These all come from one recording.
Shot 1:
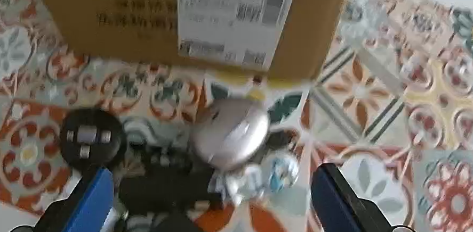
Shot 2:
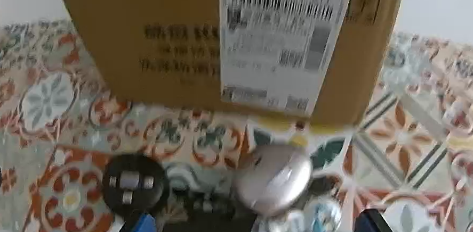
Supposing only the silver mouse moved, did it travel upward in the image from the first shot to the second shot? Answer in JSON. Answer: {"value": "no"}
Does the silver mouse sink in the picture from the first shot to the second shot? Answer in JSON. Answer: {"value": "yes"}
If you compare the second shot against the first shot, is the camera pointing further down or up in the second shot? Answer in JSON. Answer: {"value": "up"}
